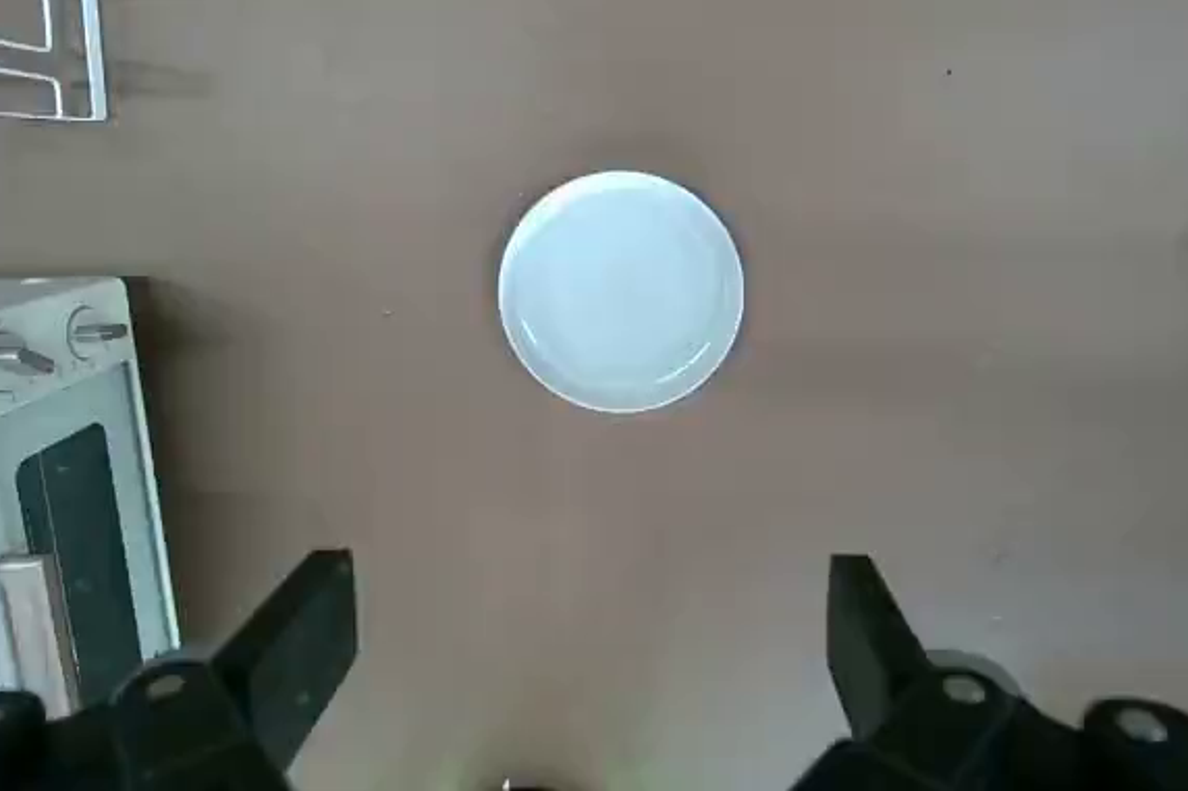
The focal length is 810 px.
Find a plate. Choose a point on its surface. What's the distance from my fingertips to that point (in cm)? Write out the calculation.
Where the fingertips would meet: pixel (596, 565), depth ≈ 15.6 cm
Plate: pixel (619, 281), depth ≈ 61.8 cm
Ahead = object depth - fingertip depth = 61.8 - 15.6 = 46.2 cm
Right of the fingertips ≈ -0.6 cm
Down from the fingertips ≈ -6.8 cm
Total distance = √(ahead² + right² + down²) = √(46.2² + (-0.6)² + (-6.8)²) = 46.7 cm
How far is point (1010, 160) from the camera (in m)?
0.609
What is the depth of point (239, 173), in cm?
61.4
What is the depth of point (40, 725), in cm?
9.7
